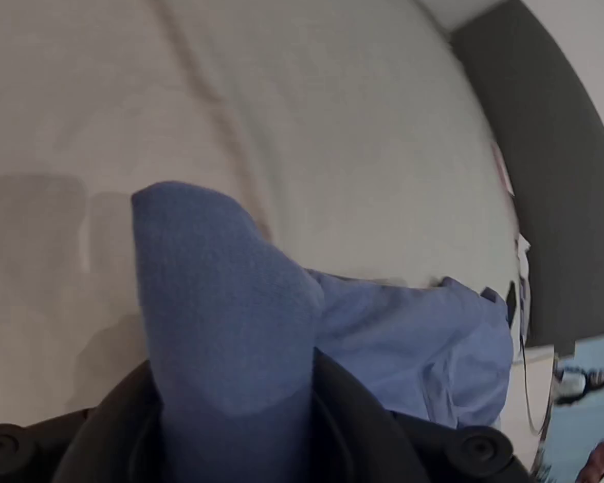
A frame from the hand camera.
Query: depth from camera for the surface at (476, 213)
Result: ~47 centimetres
Query: Report the point-to-point distance between the surface at (434, 186) and the surface at (245, 31).
Result: ~27 centimetres
Query: Along the viewing direction, how far away is the surface at (109, 29)?
Result: ~10 centimetres
Query: How far does the surface at (434, 186) lie from the point of view of this shot?
Result: ~33 centimetres
Query: Can you estimate how far the surface at (476, 213) is from the surface at (109, 29)?
Result: ~55 centimetres
Query: Looking at this photo, what's the depth of the surface at (297, 92)?
Result: ~19 centimetres
Query: Estimate how far from the lens the surface at (150, 146) is.
Result: ~11 centimetres
Query: So which is further, the surface at (245, 31) or the surface at (102, 40)?
Result: the surface at (245, 31)
